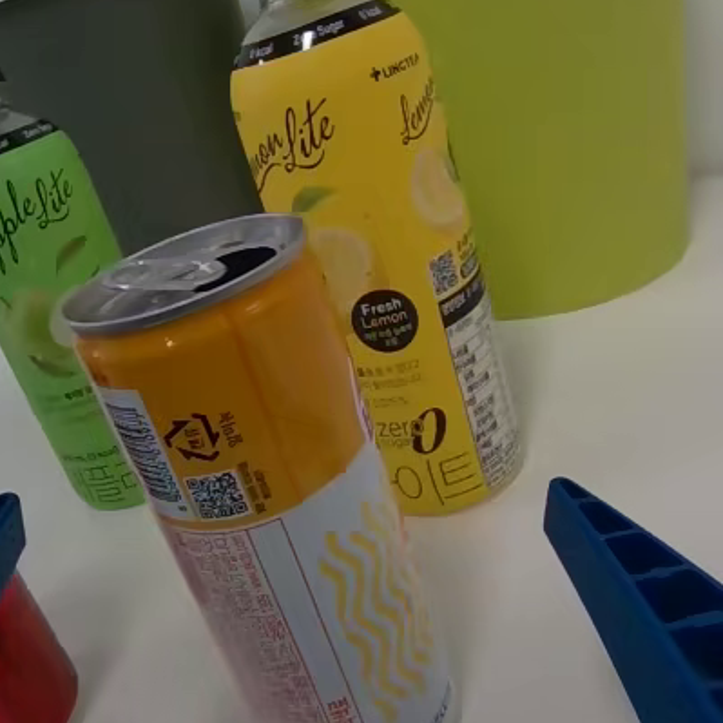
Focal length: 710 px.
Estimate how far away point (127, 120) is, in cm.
39.1
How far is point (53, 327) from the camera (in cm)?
28.7
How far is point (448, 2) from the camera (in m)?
0.296
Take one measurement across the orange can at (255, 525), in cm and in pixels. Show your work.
Physical size ≈ 4.6 cm
Edges: (177, 555), (385, 476)
Size in pixels = √((385 − 177)² + (555 − 476)²) = 222 px
